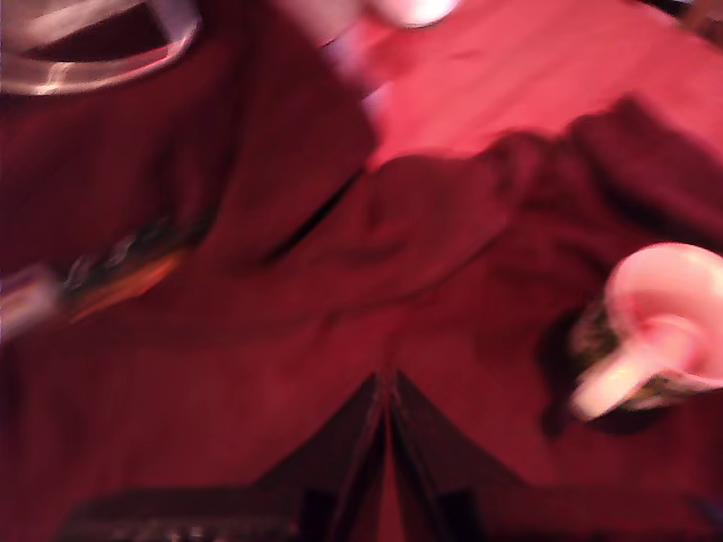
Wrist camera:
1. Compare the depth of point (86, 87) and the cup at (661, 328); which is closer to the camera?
point (86, 87)
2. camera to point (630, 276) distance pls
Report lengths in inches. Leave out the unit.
11.6
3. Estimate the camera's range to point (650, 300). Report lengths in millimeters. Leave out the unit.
319
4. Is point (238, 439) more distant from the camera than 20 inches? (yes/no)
No.
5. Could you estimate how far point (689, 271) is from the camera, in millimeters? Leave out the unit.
297
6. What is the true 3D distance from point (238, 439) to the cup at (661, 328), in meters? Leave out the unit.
0.264
